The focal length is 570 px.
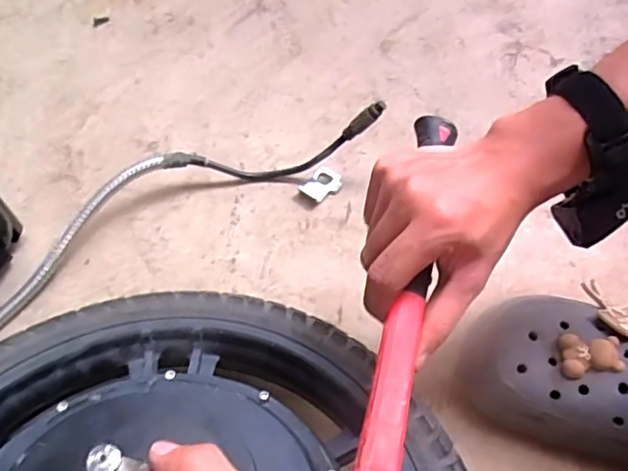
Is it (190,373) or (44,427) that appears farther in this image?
(190,373)

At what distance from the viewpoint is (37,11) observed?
67.3 cm

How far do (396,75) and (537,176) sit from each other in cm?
33.4

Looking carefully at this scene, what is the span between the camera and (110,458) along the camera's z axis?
0.247m

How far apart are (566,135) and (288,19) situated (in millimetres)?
426

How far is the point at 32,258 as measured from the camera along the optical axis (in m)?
0.530

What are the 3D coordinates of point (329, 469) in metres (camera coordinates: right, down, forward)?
(0.009, 0.142, 0.345)

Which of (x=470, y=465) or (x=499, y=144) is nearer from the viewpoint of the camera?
(x=499, y=144)

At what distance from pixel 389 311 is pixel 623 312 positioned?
0.240 m

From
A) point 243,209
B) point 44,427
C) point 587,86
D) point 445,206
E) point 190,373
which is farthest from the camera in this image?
point 243,209

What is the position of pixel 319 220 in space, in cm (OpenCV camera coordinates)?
(0.6, -1.4, 54.4)

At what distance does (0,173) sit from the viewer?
1.870 ft

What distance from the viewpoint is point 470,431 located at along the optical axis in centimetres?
45.5

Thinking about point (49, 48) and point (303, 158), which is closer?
point (303, 158)

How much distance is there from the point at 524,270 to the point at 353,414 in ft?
0.754

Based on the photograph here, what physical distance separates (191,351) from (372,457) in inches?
7.67

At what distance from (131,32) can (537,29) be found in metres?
0.466

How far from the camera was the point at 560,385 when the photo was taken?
0.418 m

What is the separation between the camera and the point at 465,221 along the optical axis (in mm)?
293

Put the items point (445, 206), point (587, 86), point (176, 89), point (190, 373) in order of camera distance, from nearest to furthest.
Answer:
point (445, 206) → point (587, 86) → point (190, 373) → point (176, 89)

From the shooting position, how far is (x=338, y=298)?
20.09 inches

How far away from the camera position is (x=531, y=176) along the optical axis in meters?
0.320

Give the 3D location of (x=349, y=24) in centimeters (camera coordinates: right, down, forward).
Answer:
(4.1, -24.4, 65.5)
